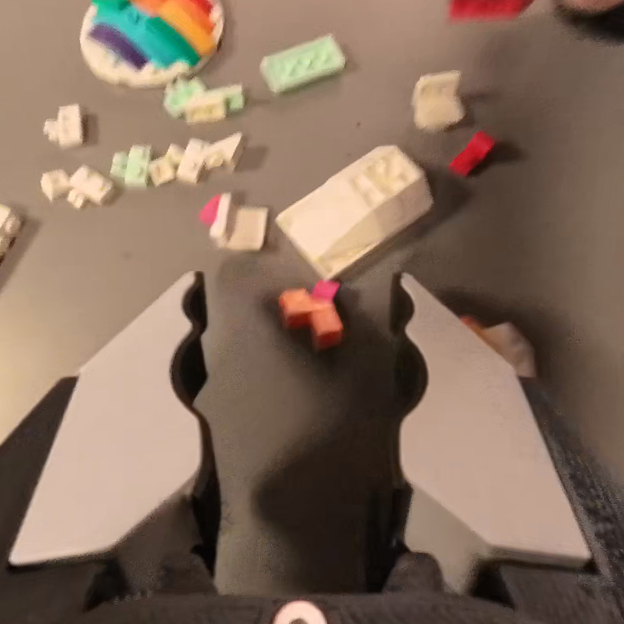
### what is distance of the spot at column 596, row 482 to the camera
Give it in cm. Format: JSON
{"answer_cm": 7.1}

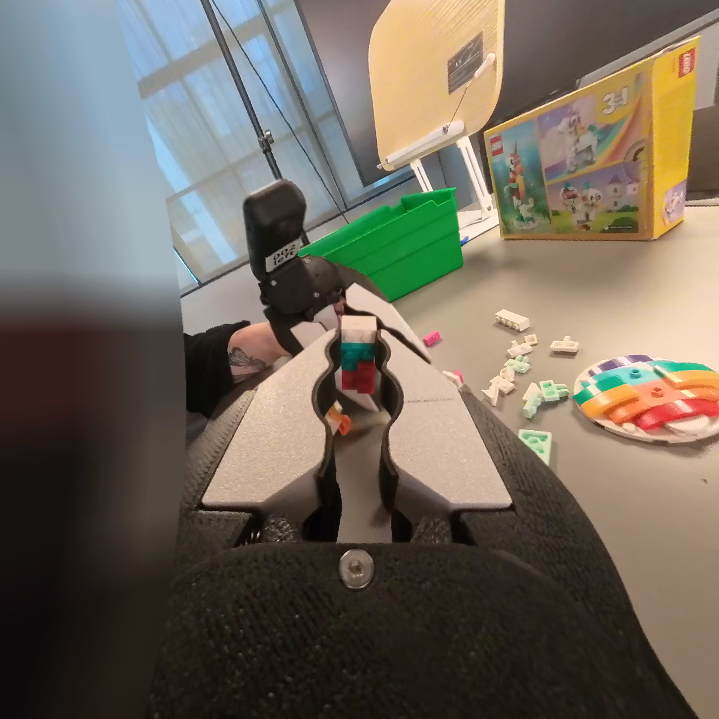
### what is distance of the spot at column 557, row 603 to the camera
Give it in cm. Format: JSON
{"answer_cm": 4.6}

